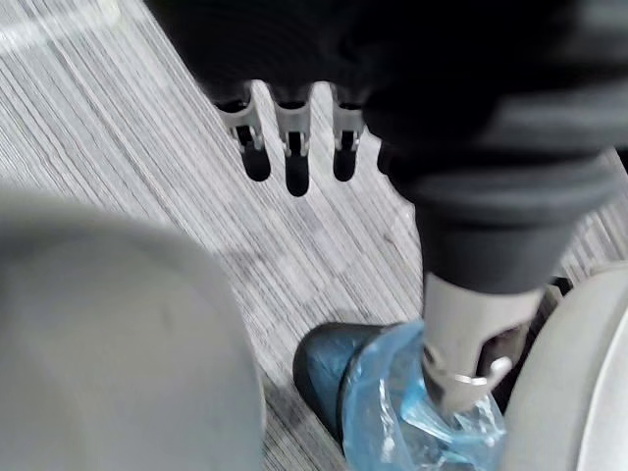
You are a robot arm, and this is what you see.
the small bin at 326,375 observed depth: 0.476m
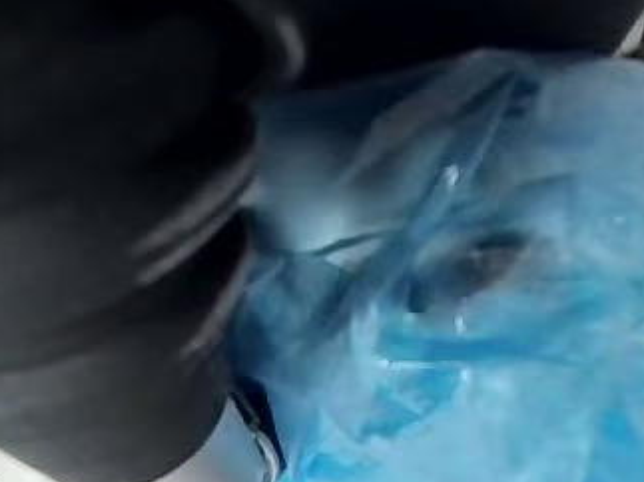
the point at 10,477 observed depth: 0.706m
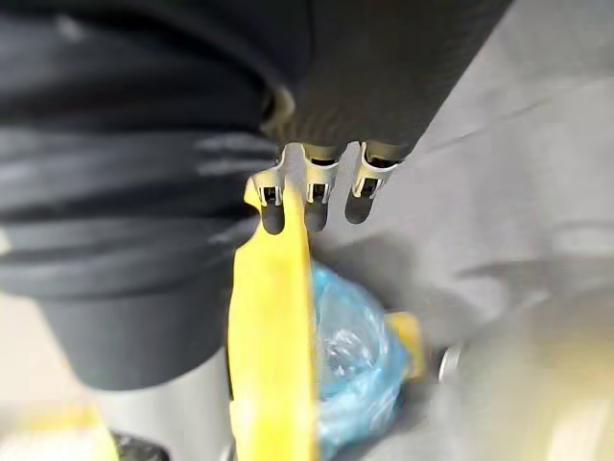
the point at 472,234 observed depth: 0.539m
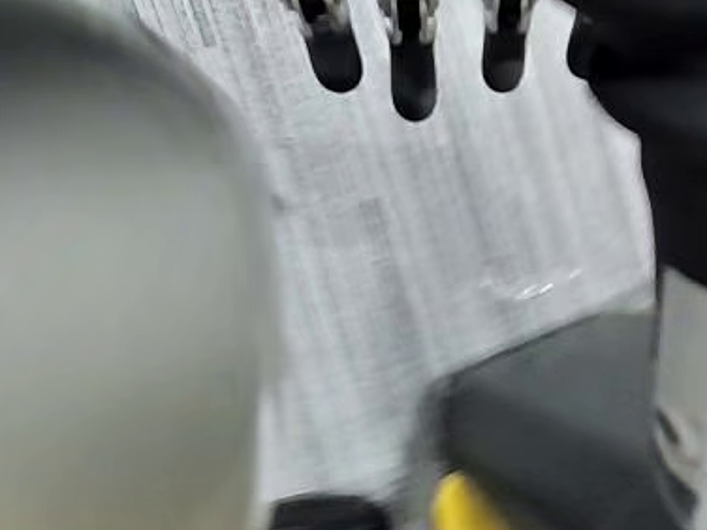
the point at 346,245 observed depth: 0.576m
